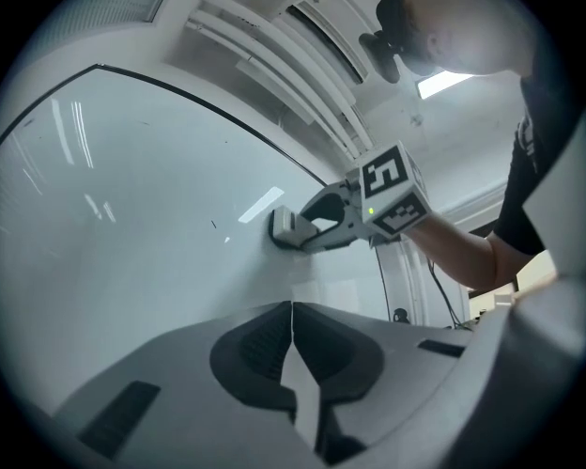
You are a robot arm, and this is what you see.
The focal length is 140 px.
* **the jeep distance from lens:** Not in view
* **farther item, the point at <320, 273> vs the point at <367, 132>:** The point at <367, 132>
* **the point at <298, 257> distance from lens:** 26.5 centimeters
